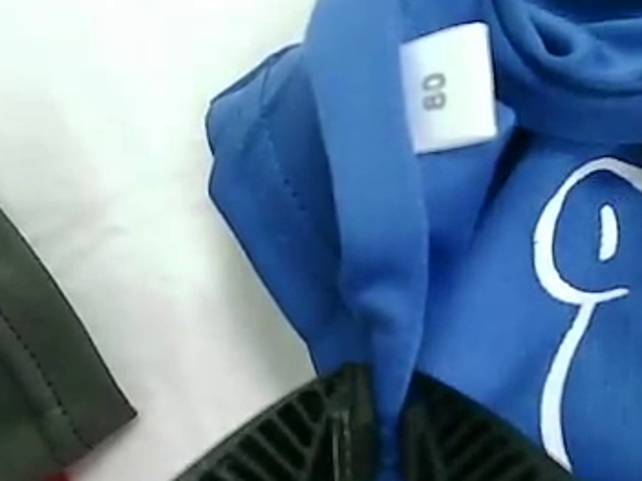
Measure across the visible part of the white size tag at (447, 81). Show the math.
Real size: about 2.0 cm
Opposite edges: (442, 29), (454, 149)
Size in the image = sqrt((454 - 442)^2 + (149 - 29)^2) = 121 px
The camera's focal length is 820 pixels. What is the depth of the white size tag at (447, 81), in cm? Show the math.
Depth = focal length * real size / size in the image = 820 * 2.0 / 121 = 13.6 cm
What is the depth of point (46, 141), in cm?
19.3
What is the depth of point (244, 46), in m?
0.181
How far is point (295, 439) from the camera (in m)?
0.112
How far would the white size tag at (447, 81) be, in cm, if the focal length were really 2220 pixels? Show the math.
Depth = focal length * real size / size in the image = 2220 * 2.0 / 121 = 36.7 cm
